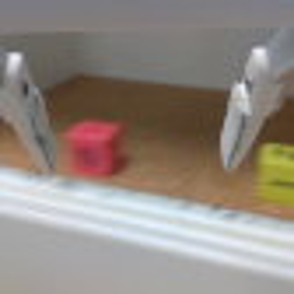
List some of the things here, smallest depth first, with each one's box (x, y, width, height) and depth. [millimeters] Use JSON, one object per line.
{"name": "yellow cube", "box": [259, 144, 35, 62], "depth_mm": 309}
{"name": "red cube", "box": [66, 122, 56, 53], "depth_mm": 350}

